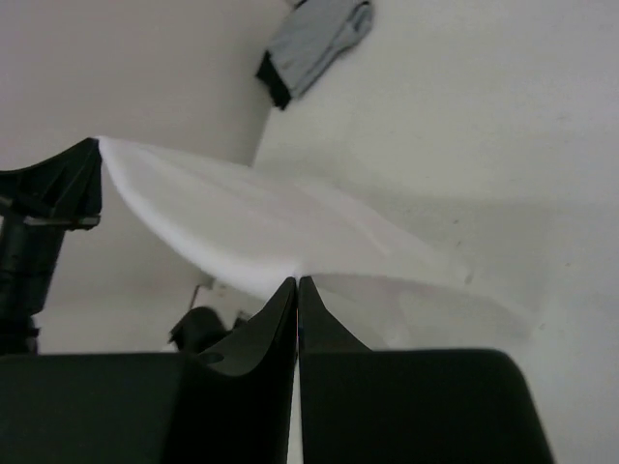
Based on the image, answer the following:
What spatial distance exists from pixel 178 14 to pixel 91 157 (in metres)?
0.581

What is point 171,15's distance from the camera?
0.793 m

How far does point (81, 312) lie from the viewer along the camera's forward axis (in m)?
0.729

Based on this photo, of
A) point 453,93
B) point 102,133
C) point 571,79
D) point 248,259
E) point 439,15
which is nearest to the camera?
point 248,259

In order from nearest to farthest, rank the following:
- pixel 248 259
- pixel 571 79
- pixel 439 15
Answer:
1. pixel 248 259
2. pixel 571 79
3. pixel 439 15

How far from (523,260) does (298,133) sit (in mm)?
467

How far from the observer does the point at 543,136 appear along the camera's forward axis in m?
0.373

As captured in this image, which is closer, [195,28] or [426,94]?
[426,94]

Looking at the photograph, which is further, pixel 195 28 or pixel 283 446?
pixel 195 28

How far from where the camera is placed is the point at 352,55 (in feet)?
2.120

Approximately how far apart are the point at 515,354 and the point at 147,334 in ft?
2.376

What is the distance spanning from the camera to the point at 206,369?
3.8cm

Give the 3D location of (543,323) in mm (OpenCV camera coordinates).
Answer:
(202, 77, 329)

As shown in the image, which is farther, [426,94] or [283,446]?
[426,94]

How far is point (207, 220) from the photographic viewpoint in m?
0.236

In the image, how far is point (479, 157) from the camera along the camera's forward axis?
0.418 metres

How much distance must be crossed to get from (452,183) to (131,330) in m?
0.696

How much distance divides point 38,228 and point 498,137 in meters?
0.487

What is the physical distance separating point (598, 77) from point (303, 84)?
499 mm

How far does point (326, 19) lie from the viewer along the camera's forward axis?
27.18 inches

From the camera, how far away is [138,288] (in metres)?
0.795

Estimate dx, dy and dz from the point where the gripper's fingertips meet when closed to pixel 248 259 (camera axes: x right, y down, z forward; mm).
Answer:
(-31, -6, 67)

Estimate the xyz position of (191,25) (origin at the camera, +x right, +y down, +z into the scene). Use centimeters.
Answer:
(-26.2, -45.8, 82.2)

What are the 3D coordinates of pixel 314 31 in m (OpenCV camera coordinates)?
(0.007, -0.382, 0.707)

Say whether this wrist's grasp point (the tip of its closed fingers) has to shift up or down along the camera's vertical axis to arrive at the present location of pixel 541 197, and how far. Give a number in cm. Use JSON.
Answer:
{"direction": "up", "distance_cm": 5.5}

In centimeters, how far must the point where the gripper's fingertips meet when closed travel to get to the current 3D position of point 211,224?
10.5

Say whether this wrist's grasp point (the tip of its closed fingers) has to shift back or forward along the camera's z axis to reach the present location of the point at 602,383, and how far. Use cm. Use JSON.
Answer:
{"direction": "forward", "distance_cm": 13.9}
